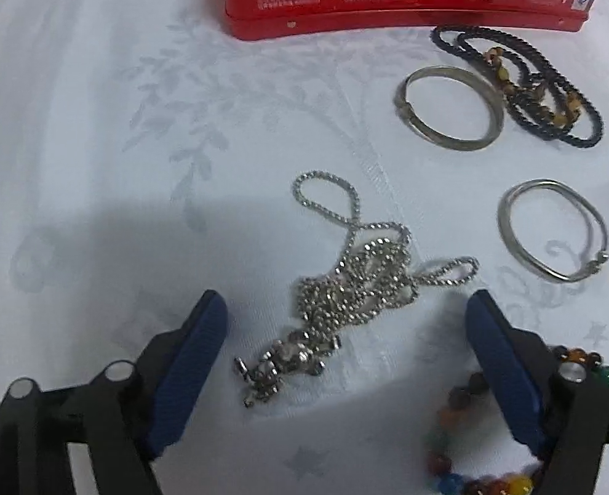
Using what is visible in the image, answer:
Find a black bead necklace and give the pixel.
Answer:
(528,87)

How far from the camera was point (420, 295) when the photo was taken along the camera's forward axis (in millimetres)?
120

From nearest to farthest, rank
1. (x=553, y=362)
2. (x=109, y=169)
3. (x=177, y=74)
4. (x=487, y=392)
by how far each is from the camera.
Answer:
(x=553, y=362) < (x=487, y=392) < (x=109, y=169) < (x=177, y=74)

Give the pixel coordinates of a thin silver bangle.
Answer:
(550, 236)

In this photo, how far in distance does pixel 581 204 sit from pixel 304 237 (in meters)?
0.118

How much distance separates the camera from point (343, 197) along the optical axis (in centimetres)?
13.6

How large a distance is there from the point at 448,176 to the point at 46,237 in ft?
0.562

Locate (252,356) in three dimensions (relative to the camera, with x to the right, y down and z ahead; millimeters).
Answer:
(-17, 34, 116)

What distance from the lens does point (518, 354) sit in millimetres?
77

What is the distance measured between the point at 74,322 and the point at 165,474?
0.064 m

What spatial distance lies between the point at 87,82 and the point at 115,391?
18.0 cm

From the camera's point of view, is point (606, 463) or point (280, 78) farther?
point (280, 78)

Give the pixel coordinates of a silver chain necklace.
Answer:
(346,288)

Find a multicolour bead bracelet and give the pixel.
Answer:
(468, 449)

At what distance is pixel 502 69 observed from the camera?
0.502 ft

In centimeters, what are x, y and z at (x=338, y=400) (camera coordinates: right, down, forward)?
(0.9, 4.7, 10.9)

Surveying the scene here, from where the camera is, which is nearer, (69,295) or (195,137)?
(69,295)

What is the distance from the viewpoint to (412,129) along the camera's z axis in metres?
0.147

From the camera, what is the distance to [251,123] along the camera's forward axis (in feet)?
0.500

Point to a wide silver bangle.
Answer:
(449, 108)

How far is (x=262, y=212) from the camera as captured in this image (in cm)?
13.6

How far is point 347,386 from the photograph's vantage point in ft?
0.363
